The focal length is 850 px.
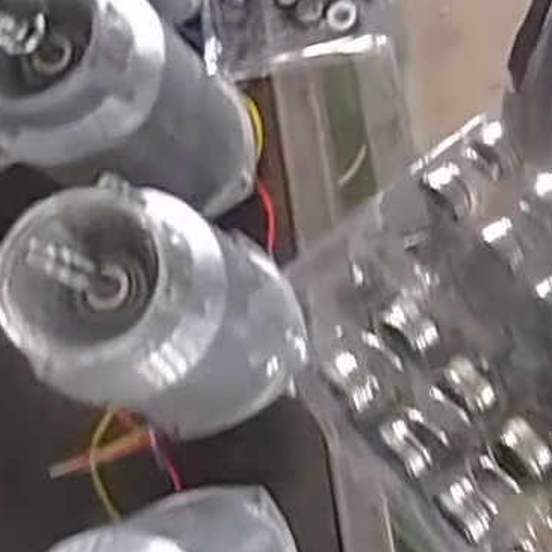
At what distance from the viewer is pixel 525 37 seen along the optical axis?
1.795ft

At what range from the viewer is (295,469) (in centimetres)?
62.8

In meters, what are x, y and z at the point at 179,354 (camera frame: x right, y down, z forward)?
(-0.049, 0.041, 0.474)

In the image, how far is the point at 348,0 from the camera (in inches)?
26.50

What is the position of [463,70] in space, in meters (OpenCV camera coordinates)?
(0.336, -0.370, 1.481)

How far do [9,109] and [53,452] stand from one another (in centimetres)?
30.0

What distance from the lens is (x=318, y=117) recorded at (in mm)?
682

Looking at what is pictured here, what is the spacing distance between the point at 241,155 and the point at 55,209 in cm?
22.0

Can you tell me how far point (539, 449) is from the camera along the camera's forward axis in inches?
11.77

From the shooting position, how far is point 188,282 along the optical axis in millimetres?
465

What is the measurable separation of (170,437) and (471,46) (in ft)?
3.608

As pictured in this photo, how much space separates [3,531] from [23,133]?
12.76 inches

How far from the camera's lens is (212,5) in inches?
27.65

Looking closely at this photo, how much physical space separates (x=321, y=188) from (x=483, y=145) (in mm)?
346

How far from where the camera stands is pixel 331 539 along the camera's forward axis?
62.0 centimetres

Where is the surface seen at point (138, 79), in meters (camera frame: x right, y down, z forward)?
(-0.078, -0.116, 0.516)

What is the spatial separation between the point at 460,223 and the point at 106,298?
8.85 inches

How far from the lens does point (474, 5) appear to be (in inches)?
60.46
